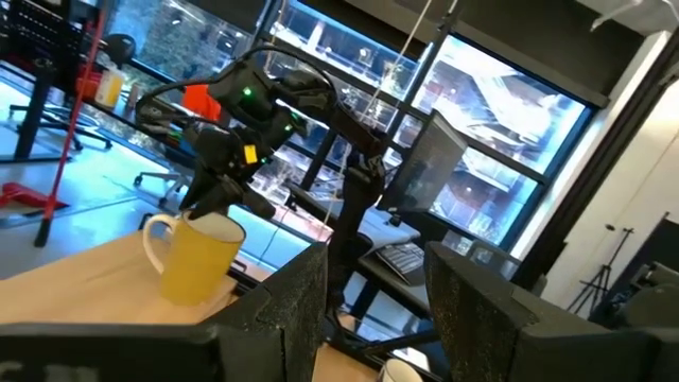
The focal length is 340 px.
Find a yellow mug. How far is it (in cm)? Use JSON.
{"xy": [208, 238], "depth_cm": 46.5}
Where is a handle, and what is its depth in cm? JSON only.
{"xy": [159, 266], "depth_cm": 53.0}
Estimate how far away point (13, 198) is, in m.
2.057
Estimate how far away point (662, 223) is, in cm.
260.0
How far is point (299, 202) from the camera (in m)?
1.427
